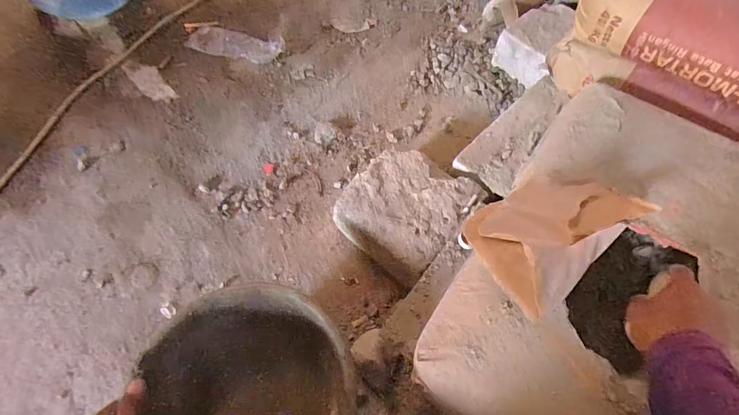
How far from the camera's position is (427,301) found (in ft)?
1.882

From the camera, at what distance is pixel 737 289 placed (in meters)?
0.461

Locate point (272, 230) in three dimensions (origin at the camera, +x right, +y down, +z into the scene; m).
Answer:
(-0.175, 0.042, 0.726)

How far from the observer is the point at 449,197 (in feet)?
2.160

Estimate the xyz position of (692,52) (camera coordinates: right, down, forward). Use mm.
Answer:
(488, -234, 610)

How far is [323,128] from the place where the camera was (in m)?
0.838

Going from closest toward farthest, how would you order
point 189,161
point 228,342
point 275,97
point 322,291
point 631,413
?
point 631,413, point 228,342, point 322,291, point 189,161, point 275,97

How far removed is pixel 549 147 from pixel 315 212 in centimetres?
41.1

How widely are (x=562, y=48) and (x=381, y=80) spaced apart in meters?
0.371

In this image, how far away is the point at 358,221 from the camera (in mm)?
641

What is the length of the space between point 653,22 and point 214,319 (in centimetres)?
77.9

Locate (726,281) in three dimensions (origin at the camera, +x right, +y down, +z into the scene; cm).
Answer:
(41.2, 8.5, 46.5)

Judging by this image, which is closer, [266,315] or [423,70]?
[266,315]

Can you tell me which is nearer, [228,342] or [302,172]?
[228,342]

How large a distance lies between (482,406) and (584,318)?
0.197m

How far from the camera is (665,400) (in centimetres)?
34.8

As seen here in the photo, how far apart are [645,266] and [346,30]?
31.41 inches

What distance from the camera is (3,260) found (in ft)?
2.104

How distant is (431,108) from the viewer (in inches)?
34.82

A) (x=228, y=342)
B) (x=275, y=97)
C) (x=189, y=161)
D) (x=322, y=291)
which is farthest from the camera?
(x=275, y=97)

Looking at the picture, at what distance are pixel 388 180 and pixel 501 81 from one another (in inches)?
17.03

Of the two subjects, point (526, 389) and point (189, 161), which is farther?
point (189, 161)

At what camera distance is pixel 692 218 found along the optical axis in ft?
1.633
